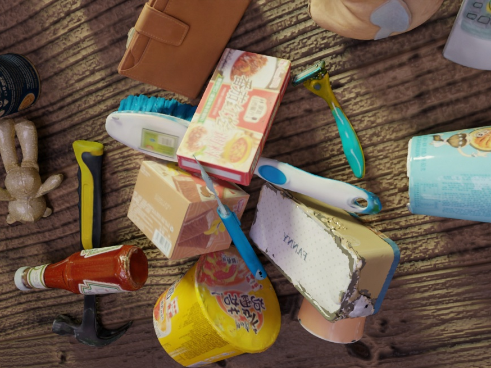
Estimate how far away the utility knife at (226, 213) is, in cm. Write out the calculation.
Edge pixels: (193, 155), (260, 280)
Physical size across the view ~ 15.3 cm
Size in the image = sqrt((260 - 193)**2 + (280 - 155)**2) = 142 px
Focal length ~ 520 px
Distance = focal length * physical size / size in the image = 520 * 15.3 / 142 = 56.0 cm
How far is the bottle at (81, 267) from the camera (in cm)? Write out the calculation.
Edge pixels: (13, 280), (148, 265)
Physical size across the view ~ 18.3 cm
Size in the image = sqrt((148 - 13)**2 + (280 - 265)**2) = 136 px
Distance = focal length * physical size / size in the image = 520 * 18.3 / 136 = 70.0 cm
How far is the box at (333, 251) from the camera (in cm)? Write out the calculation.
Edge pixels: (250, 230), (388, 286)
Physical size across the view ~ 15.9 cm
Size in the image = sqrt((388 - 250)**2 + (286 - 230)**2) = 149 px
Distance = focal length * physical size / size in the image = 520 * 15.9 / 149 = 55.5 cm
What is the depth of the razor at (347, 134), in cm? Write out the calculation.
Edge pixels: (300, 72), (363, 176)
Physical size across the view ~ 13.1 cm
Size in the image = sqrt((363 - 300)**2 + (176 - 72)**2) = 122 px
Distance = focal length * physical size / size in the image = 520 * 13.1 / 122 = 55.8 cm
